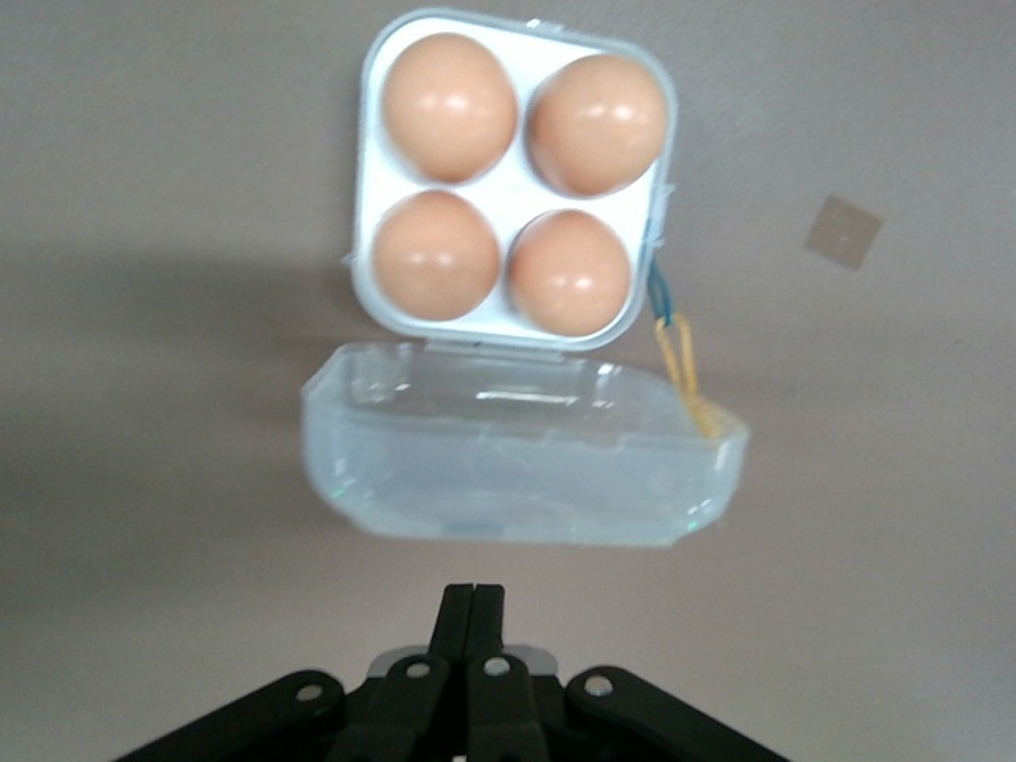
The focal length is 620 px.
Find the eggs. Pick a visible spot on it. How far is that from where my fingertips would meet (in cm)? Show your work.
Where the fingertips would meet: pixel (474, 620), depth ≈ 16.4 cm
Eggs: pixel (448, 103), depth ≈ 18.0 cm
Ahead = object depth - fingertip depth = 18.0 - 16.4 = 1.6 cm
Right of the fingertips ≈ -0.9 cm
Down from the fingertips ≈ -14.5 cm
Total distance = √(ahead² + right² + down²) = √(1.6² + (-0.9)² + (-14.5)²) = 14.6 cm
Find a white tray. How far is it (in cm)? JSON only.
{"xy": [505, 205], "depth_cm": 20.8}
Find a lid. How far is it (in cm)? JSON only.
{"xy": [524, 453], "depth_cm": 14.9}
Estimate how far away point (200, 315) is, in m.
0.233
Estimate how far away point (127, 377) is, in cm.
23.7
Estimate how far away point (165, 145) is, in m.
0.214
